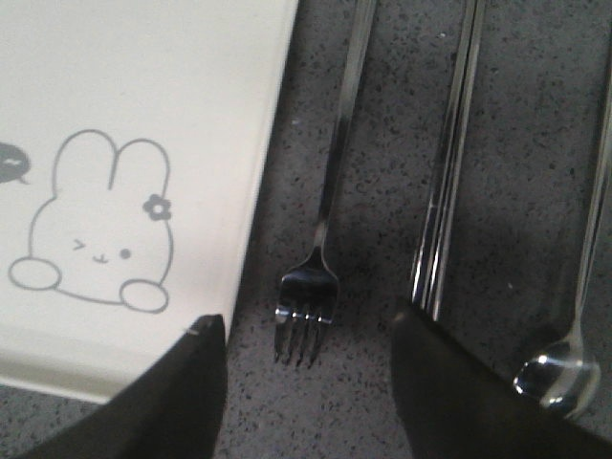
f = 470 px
(1) After turning the picture upside down, would the thin shiny utensil at 427,267 end up nearer the top edge than the spoon at 561,375?
Solution: no
(2) To bring the spoon at 561,375 and the gripper together by moving only the gripper, which way should it go in the camera view: right or left?
Solution: right
(3) If image x increased to the left instead, would the x of the fork at 309,294 minus the x of the spoon at 561,375 be negative or positive?
Solution: positive
(4) If the thin shiny utensil at 427,267 were moved slightly rightward in the frame, would it get farther from the fork at 309,294 in the image?
Solution: yes
